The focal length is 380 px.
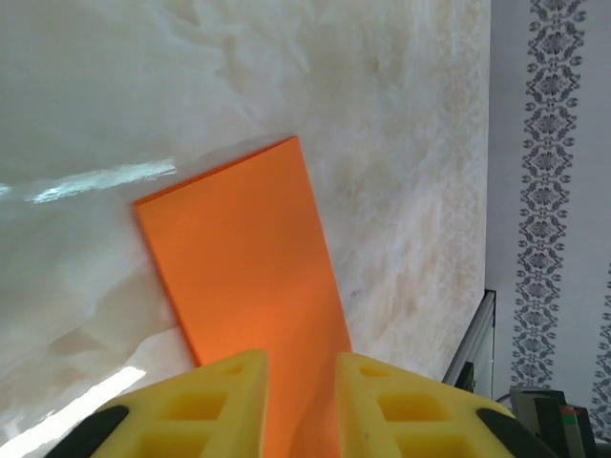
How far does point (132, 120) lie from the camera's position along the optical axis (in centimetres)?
11.9

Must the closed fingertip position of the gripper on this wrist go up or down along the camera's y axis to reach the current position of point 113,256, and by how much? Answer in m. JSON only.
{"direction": "up", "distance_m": 0.027}

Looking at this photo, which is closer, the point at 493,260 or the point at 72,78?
the point at 72,78

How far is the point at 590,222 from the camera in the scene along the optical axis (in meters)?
0.614

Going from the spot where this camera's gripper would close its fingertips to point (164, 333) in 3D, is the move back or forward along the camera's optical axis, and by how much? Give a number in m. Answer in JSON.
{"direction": "forward", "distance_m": 0.042}

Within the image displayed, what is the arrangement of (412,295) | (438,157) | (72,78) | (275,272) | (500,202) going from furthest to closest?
1. (500,202)
2. (438,157)
3. (412,295)
4. (275,272)
5. (72,78)

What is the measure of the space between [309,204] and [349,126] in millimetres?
62

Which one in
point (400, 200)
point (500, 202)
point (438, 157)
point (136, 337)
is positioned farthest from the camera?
point (500, 202)

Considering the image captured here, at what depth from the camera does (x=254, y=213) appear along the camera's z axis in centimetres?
16.8

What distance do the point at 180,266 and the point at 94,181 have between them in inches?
1.67

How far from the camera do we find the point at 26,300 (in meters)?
0.100

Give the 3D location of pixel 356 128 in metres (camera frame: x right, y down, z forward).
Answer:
(0.036, -0.065, 0.236)

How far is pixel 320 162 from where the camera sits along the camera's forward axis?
0.680 ft

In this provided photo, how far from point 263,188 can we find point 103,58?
0.080m

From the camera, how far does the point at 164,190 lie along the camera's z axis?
0.131m

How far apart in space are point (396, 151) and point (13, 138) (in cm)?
24.9

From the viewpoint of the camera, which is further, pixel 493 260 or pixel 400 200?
pixel 493 260

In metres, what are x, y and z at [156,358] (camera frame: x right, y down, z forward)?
(-0.051, 0.045, 0.134)

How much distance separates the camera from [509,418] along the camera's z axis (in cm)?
6.2

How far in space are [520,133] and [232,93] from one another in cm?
62.7

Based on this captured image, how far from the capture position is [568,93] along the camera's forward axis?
57.4 cm

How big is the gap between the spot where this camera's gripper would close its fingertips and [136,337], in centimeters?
6.5

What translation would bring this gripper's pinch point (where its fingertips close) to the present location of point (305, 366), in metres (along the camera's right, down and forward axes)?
(0.003, 0.041, 0.116)

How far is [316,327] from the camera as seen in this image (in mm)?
216

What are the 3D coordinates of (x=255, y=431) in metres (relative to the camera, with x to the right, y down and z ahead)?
(-0.009, 0.040, 0.075)

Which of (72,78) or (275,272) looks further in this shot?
(275,272)

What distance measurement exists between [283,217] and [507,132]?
0.599 m
